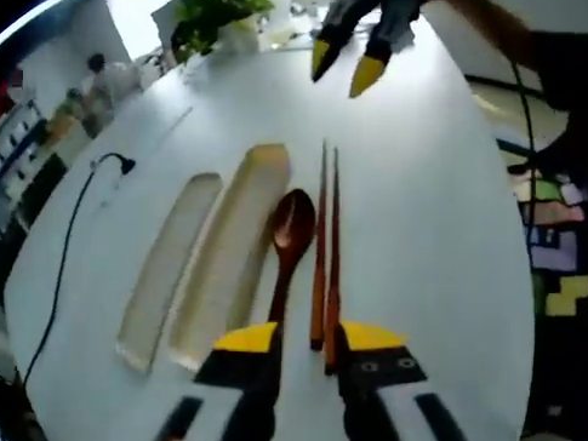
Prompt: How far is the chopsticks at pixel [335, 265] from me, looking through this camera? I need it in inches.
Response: 7.7 inches

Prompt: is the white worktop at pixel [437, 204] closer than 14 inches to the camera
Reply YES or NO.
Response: YES

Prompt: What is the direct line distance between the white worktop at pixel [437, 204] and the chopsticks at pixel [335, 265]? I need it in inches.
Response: 4.3 inches

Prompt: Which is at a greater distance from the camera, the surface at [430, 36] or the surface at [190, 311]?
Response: The surface at [430, 36]

